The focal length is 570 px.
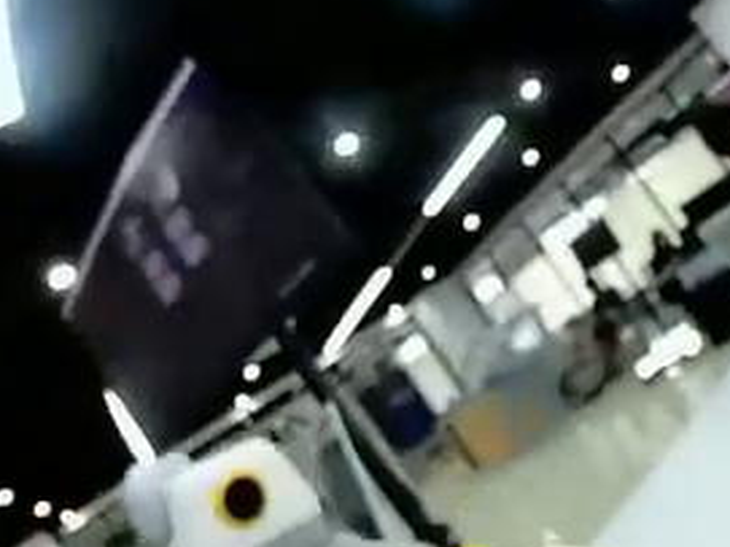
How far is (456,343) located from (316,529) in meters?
5.870

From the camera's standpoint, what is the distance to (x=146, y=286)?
82.5cm

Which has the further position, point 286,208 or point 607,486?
point 607,486

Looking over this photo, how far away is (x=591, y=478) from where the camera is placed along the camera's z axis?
3.624 metres

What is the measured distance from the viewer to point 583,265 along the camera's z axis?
482.3cm

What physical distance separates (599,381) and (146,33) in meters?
5.104

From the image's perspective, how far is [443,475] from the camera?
6161 millimetres

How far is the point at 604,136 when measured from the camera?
224.64 inches

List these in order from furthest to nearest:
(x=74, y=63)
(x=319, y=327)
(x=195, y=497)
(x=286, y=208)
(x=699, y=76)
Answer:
(x=319, y=327), (x=699, y=76), (x=74, y=63), (x=286, y=208), (x=195, y=497)

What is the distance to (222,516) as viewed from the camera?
234 mm

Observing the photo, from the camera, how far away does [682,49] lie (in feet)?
16.008

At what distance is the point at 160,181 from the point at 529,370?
5.276 meters

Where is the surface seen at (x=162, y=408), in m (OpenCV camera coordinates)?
(-0.339, 0.211, 0.895)

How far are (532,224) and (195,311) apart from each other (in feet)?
18.851

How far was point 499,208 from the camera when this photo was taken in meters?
6.393

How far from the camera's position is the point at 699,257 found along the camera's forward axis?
158.97 inches

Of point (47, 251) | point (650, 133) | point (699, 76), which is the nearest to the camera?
point (47, 251)

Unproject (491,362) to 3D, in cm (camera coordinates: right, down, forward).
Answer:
(132.7, 90.9, 585.2)

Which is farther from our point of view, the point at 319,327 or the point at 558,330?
the point at 319,327

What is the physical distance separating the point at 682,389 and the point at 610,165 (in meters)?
2.671

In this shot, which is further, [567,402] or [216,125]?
[567,402]

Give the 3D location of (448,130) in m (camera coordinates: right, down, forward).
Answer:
(0.666, -1.203, 4.622)

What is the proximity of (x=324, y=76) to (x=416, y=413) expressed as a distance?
154.36 inches
